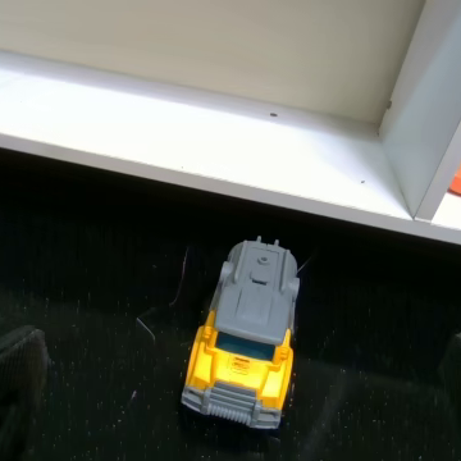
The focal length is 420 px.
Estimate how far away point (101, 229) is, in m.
0.384
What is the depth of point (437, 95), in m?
0.292
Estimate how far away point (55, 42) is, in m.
0.460
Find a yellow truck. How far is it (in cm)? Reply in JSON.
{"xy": [238, 373], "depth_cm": 22.0}
